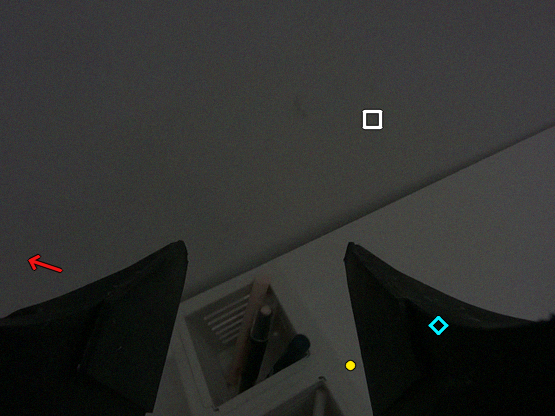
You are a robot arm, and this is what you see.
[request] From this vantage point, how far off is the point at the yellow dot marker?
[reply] Roughly 35.2 cm.
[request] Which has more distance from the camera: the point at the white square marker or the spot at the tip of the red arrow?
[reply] The point at the white square marker.
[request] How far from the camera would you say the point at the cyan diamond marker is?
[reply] Roughly 6.4 cm.
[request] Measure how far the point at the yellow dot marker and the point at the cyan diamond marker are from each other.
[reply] Roughly 32.4 cm.
